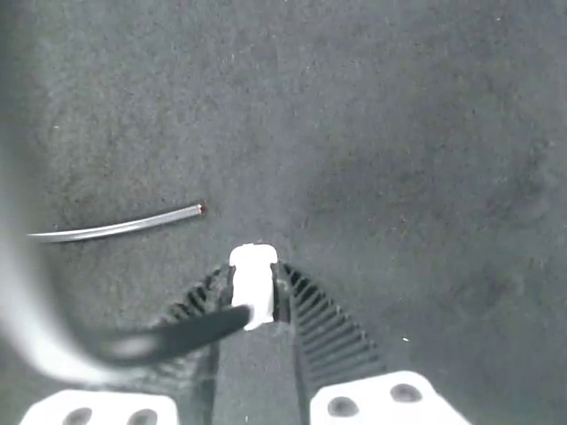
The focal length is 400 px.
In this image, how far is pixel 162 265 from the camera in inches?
6.86

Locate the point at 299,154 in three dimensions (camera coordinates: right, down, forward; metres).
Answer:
(0.009, -0.023, 0.175)

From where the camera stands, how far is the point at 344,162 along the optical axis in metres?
0.176

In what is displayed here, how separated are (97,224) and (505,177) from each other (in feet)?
0.590

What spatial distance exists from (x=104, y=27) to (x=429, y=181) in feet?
0.503

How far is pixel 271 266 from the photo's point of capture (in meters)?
0.125

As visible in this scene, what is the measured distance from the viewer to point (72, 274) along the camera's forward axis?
0.564ft

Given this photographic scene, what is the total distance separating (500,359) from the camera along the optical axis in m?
0.186

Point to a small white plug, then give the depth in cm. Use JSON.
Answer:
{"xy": [252, 264], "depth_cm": 12.3}

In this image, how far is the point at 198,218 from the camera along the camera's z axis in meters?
0.174

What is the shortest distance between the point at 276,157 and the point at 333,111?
0.104 ft

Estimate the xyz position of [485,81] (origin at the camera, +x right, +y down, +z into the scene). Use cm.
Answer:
(9.1, -5.5, 17.8)

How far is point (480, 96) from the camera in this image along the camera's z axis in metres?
0.178

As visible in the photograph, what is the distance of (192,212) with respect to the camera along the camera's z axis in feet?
0.570

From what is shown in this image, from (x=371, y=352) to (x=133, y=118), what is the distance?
135 mm
